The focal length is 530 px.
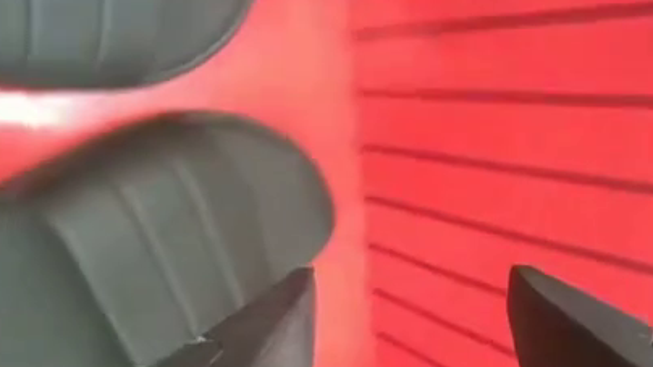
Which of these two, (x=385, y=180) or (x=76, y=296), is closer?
(x=76, y=296)

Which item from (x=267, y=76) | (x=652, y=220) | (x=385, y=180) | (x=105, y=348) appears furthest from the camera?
(x=385, y=180)

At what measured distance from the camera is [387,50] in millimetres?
286

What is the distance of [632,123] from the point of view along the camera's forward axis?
19.2 centimetres

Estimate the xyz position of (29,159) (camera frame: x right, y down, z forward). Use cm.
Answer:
(-12.0, -1.0, 22.2)

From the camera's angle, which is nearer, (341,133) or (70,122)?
(70,122)

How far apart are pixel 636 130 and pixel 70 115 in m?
0.229

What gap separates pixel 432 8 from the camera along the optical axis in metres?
0.255

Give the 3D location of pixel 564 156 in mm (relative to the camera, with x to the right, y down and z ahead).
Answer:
(103, -12, 218)

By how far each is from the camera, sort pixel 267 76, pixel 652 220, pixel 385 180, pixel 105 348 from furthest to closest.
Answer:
pixel 385 180 > pixel 267 76 > pixel 105 348 > pixel 652 220

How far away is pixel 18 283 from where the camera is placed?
0.646ft

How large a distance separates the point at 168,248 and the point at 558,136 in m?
0.165

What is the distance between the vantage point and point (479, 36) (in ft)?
0.780

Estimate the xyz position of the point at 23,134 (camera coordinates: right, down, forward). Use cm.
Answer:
(-12.1, -1.9, 21.9)

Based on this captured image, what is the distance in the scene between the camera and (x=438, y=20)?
0.254 metres

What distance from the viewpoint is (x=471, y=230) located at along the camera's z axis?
0.889ft

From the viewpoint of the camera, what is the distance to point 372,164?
32.0cm

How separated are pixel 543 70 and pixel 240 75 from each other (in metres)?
0.145

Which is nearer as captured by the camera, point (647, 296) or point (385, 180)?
point (647, 296)

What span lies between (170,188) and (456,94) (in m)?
0.142

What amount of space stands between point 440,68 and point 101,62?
0.154 metres

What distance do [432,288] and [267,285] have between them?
11.5cm

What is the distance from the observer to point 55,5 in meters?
0.166
